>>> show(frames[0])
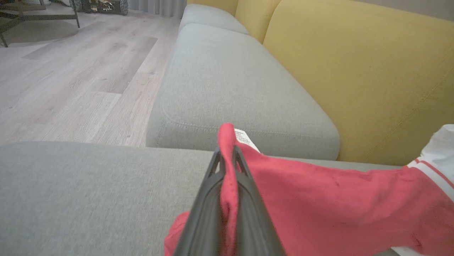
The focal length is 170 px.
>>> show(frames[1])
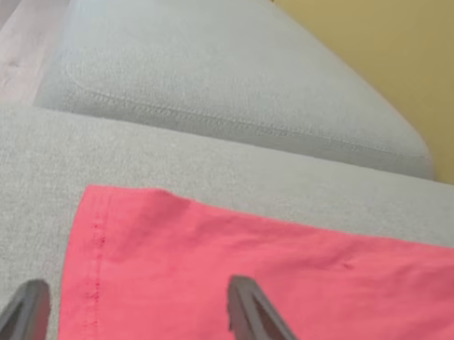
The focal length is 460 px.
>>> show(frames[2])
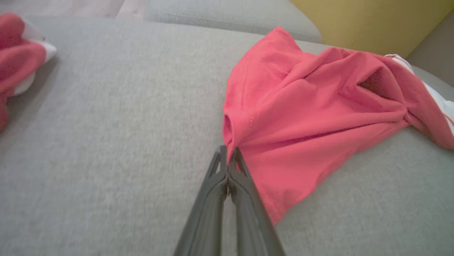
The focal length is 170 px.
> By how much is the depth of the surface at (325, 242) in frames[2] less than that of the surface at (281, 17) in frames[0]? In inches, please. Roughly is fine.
36 inches
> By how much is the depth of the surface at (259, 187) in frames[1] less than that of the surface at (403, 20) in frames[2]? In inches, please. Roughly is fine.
4 inches
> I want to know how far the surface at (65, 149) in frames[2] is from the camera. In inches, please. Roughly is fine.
5 inches
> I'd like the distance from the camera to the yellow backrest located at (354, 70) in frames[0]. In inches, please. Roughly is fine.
21 inches
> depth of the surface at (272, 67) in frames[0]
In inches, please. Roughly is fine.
29 inches
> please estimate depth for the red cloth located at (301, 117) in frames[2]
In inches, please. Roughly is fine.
6 inches
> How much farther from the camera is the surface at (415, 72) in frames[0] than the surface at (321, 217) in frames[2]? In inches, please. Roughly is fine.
10 inches
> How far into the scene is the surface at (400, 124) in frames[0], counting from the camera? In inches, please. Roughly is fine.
17 inches
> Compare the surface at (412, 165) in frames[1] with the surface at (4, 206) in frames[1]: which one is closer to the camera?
the surface at (4, 206) in frames[1]
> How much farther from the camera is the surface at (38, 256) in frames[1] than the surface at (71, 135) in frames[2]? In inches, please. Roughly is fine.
4 inches
